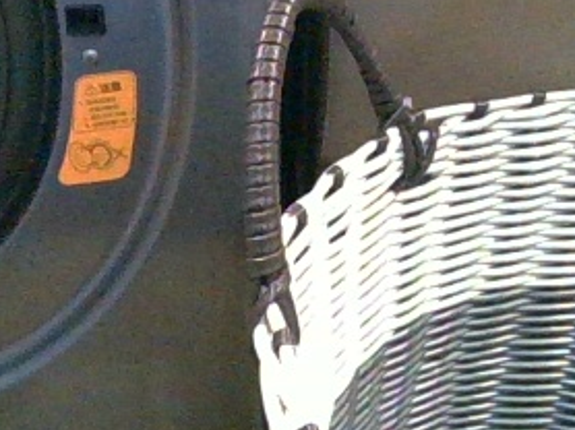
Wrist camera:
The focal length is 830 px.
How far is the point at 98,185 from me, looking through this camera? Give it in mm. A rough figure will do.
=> 417 mm
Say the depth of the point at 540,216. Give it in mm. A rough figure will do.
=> 437 mm
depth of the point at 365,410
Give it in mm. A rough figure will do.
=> 422 mm
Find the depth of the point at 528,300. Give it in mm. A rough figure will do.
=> 472 mm
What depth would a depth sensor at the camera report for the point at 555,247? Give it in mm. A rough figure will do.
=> 454 mm
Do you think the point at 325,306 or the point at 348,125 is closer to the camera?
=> the point at 325,306
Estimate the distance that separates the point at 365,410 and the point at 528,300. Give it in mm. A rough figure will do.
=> 119 mm
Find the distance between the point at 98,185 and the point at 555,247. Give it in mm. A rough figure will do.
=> 245 mm
